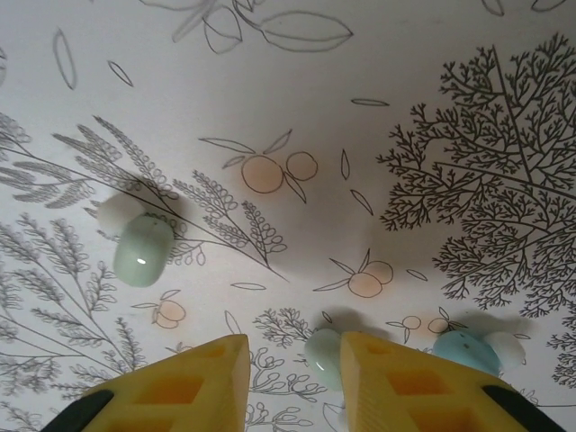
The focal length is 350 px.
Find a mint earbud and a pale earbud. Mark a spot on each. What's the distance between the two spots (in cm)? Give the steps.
Mint earbud: pixel (142, 250), depth ≈ 9.5 cm
Pale earbud: pixel (322, 358), depth ≈ 11.4 cm
Difference across the image ≈ 6.3 cm
Depth difference = 11.4 − 9.5 = 1.9 cm
Straight-line distance = √(difference across the image² + depth difference²) = √(6.3² + 1.9²) = 6.6 cm
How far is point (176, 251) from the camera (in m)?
0.109
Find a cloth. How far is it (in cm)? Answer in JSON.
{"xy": [297, 89], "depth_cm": 8.5}
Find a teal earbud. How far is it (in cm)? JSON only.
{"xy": [468, 351], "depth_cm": 10.7}
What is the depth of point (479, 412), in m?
0.056
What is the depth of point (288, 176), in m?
0.096
